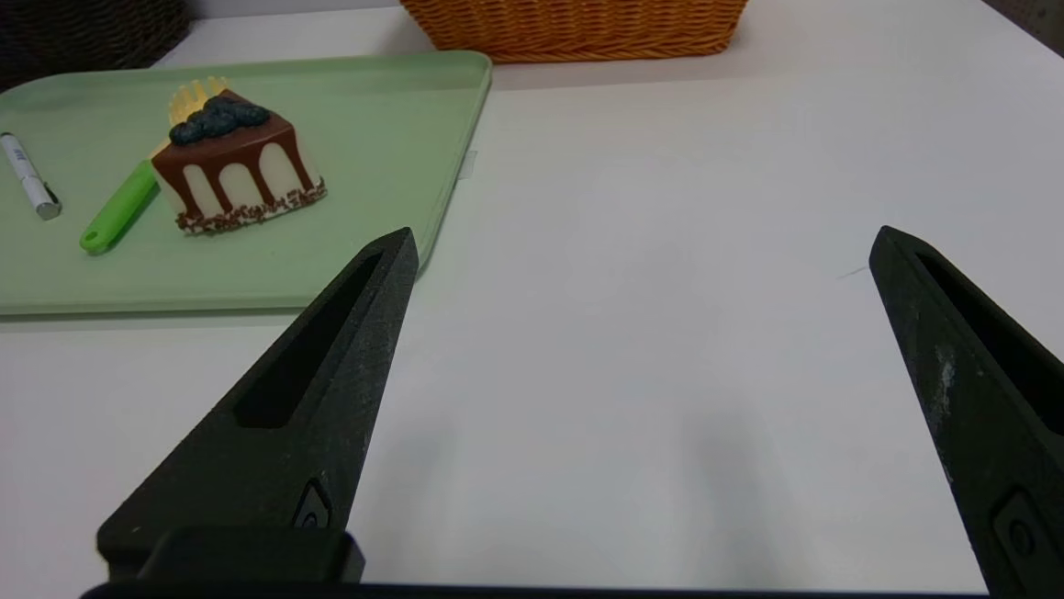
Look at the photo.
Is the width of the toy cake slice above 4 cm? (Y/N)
Y
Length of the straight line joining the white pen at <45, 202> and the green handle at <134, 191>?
~5.1 cm
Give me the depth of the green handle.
~32.6 cm
